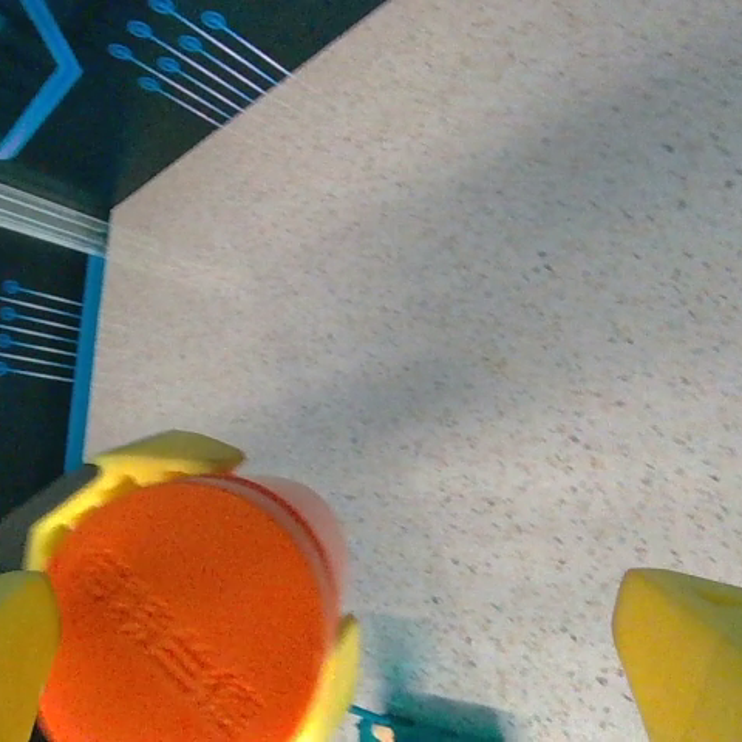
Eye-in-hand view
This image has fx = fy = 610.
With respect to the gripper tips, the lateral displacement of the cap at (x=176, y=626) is 2.5 cm to the left.
